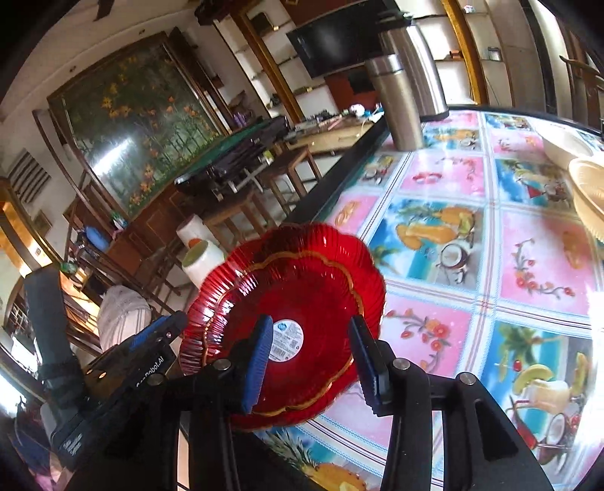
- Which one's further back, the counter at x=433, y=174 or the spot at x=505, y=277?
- the counter at x=433, y=174
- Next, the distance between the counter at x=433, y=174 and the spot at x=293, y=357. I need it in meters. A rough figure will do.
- 0.31 metres
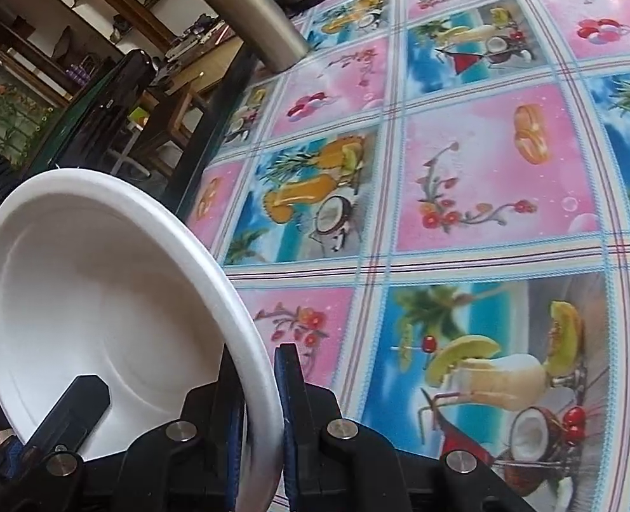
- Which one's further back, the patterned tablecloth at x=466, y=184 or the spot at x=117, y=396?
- the patterned tablecloth at x=466, y=184
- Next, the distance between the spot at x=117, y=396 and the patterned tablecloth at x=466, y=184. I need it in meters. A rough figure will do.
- 0.22 metres
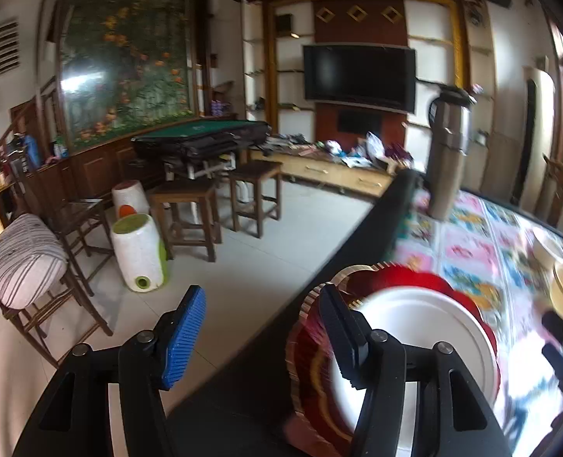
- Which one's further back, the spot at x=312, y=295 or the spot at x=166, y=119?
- the spot at x=166, y=119
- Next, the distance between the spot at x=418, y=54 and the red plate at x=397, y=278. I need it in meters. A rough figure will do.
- 2.53 metres
